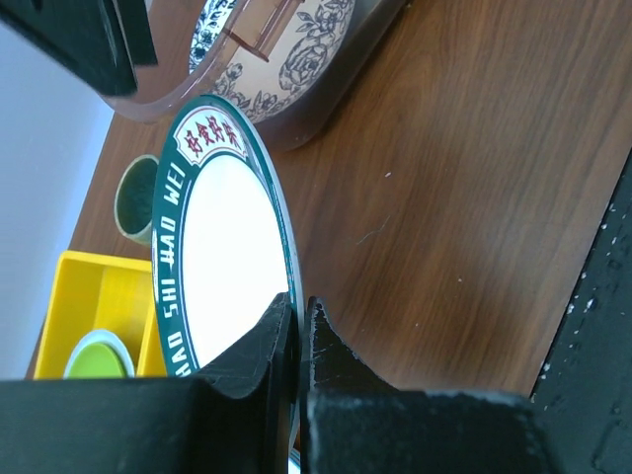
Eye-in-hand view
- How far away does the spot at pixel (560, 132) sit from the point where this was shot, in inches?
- 10.7 in
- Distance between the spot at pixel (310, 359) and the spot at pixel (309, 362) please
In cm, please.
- 0.2 cm
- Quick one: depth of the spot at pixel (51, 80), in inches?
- 23.4 in
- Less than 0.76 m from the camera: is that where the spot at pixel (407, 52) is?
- Yes
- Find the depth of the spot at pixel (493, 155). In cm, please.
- 29.5 cm
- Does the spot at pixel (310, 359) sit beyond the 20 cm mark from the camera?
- No
